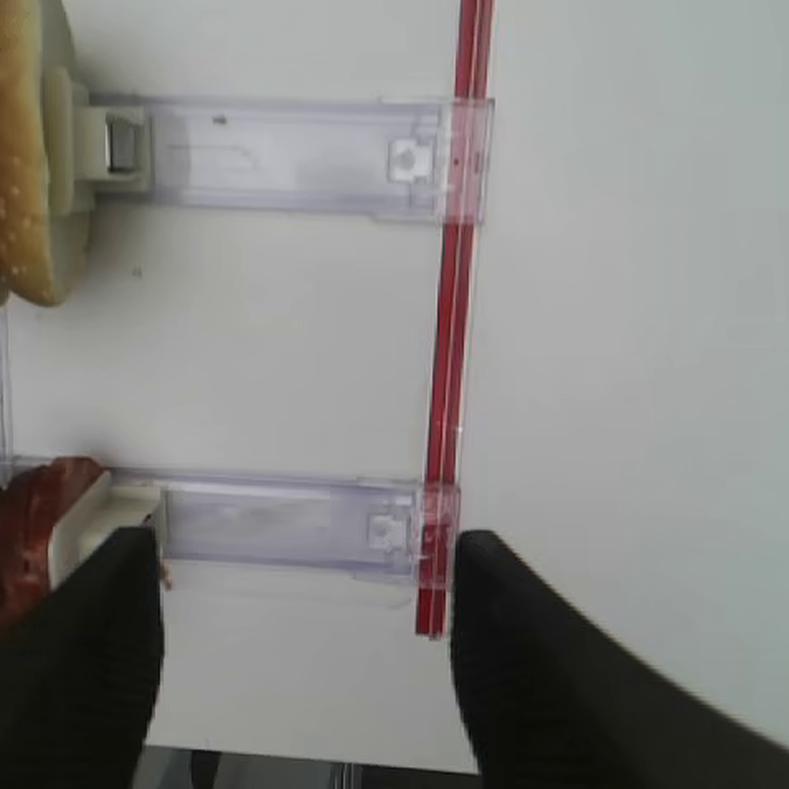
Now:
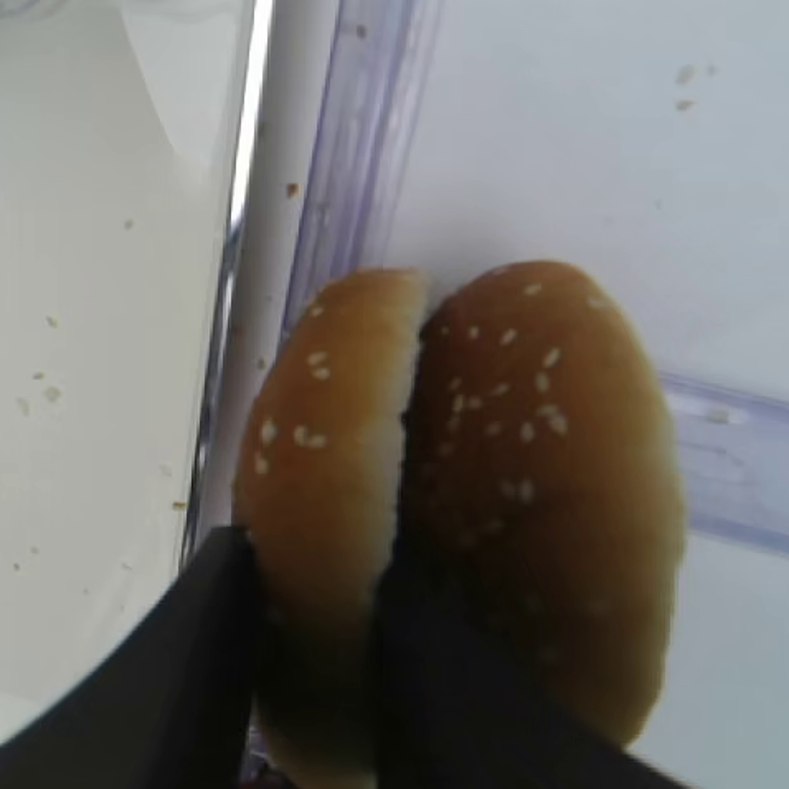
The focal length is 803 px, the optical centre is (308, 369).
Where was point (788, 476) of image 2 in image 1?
[279, 157]
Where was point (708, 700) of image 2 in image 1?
[294, 347]
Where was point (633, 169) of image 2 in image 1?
out of view
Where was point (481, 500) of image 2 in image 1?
out of view
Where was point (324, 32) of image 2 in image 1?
out of view
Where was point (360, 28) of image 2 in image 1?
out of view
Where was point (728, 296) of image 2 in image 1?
[202, 41]
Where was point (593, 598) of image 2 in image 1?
[2, 74]
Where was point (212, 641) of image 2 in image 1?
on the gripper
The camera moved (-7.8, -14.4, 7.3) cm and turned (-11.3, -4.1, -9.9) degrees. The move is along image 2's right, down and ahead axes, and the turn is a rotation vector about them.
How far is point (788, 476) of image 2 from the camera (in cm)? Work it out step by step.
Match in image 1: (279, 157)
Lens distortion: small
Without the rotation = (279, 157) rotated by (11.3, 4.1, 9.9) degrees = (391, -21)
Shift in y = -21 − 476 = -497 px
Pixels from centre = -21 − 369 = -390 px
Depth = (focal length × move down − pixels from centre × move ahead) ÷ shift = (803 × (-14.4) − (-390) × 7.3) ÷ (-497) = (-11563.2 − (-2847)) ÷ (-497) = -8716.2 ÷ (-497) = 17.5 cm
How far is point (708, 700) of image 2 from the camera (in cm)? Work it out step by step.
Match in image 1: (294, 347)
Lens distortion: small
Without the rotation = (294, 347) rotated by (11.3, 4.1, 9.9) degrees = (370, 189)
Shift in y = 189 − 700 = -511 px
Pixels from centre = 189 − 369 = -180 px
Depth = (focal length × move down − pixels from centre × move ahead) ÷ shift = (803 × (-14.4) − (-180) × 7.3) ÷ (-511) = (-11563.2 − (-1314)) ÷ (-511) = -10249.2 ÷ (-511) = 20.1 cm
